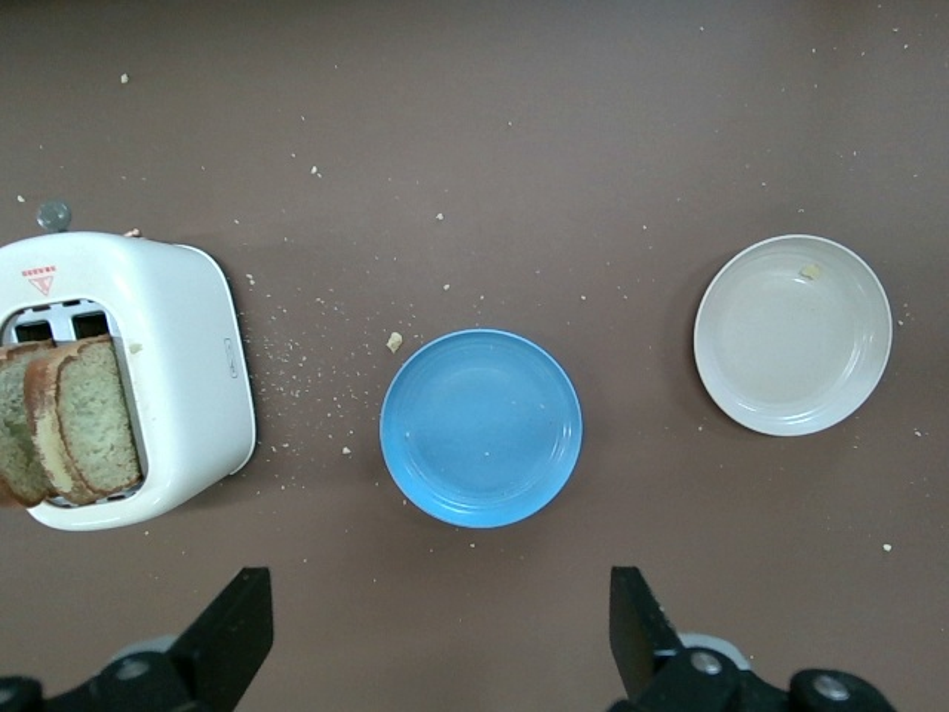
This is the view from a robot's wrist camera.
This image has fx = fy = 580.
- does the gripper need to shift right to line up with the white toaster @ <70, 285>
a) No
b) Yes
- a
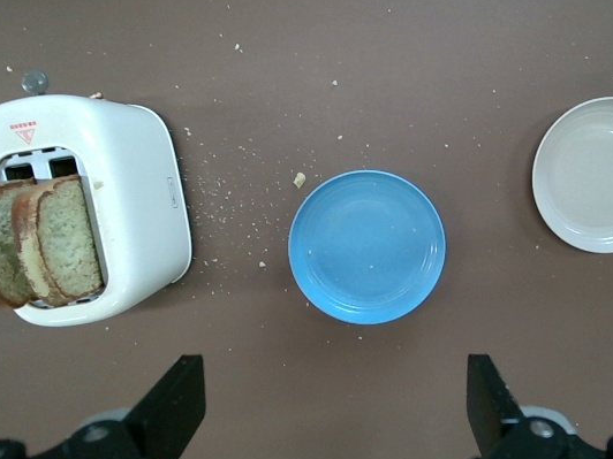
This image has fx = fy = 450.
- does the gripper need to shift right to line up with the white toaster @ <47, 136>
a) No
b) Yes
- a
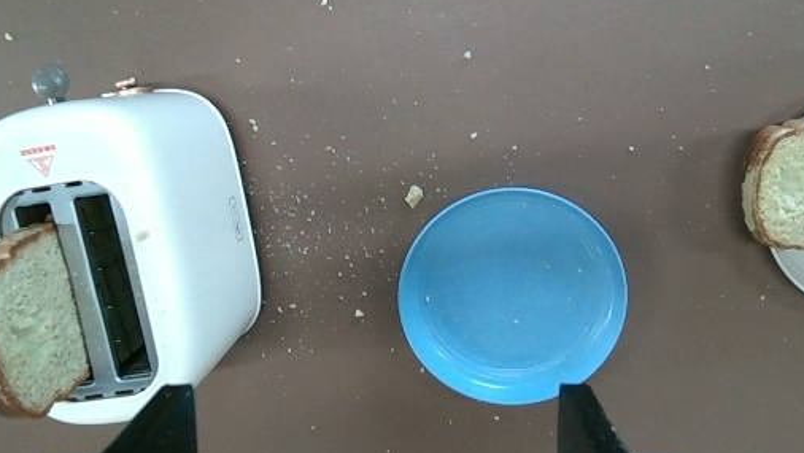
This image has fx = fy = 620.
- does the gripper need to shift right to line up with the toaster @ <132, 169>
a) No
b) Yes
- a
